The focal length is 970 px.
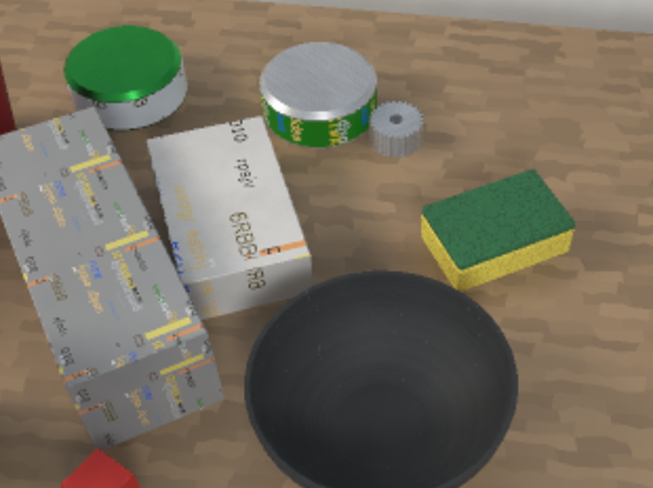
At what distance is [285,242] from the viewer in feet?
1.987

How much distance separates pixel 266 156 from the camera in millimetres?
655

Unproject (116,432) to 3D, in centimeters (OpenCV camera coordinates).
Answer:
(-11.8, 10.7, 55.5)

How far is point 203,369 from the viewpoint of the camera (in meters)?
0.549

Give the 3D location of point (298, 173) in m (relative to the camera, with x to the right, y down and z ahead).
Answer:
(-0.020, -0.050, 0.699)

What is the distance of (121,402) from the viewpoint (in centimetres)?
53.7

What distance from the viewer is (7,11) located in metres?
0.833

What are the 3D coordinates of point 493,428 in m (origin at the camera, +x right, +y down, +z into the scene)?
(0.092, 0.101, 0.521)

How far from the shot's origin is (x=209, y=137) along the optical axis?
0.669m

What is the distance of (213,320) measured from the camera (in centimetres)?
61.8

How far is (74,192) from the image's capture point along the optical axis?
598mm

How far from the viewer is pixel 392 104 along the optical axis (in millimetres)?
713
